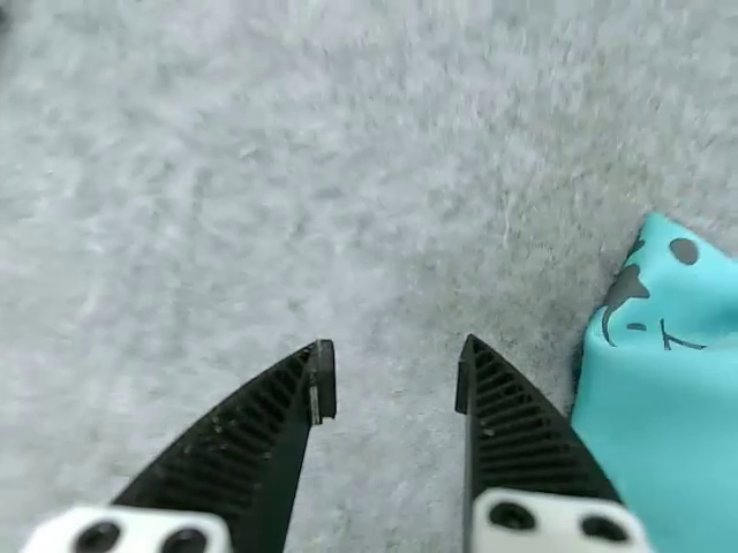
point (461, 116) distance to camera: 7.9 in
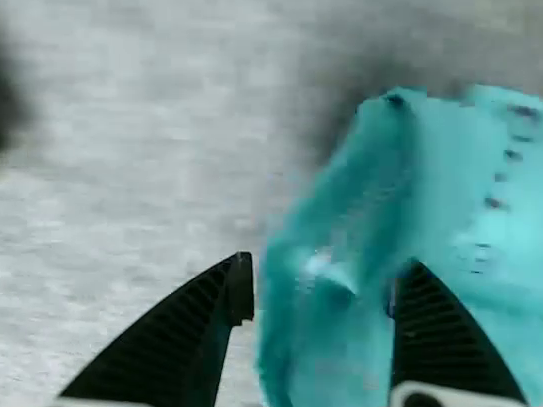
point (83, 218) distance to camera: 7.3 in
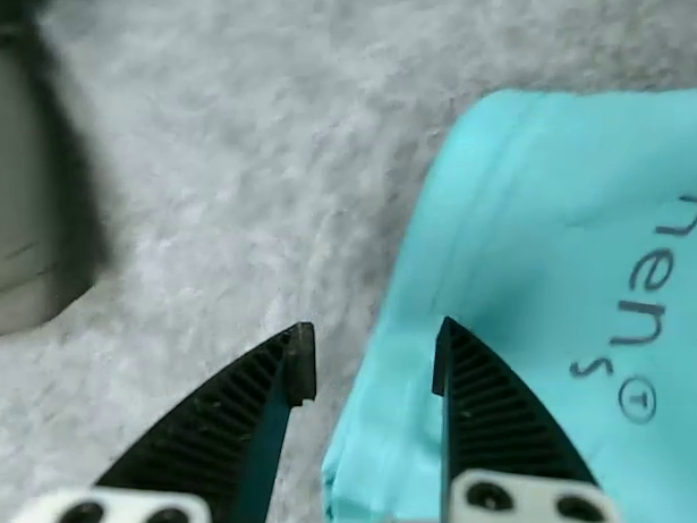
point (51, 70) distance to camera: 5.6 in
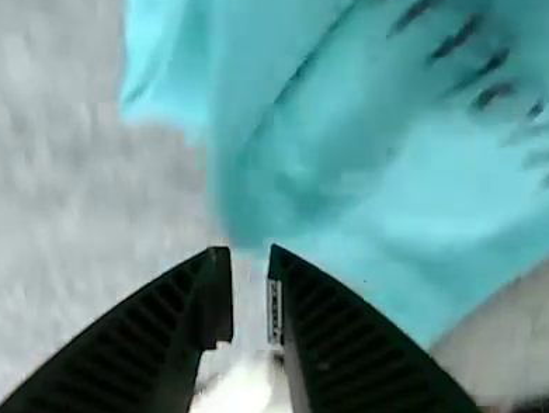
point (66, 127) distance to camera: 5.9 in
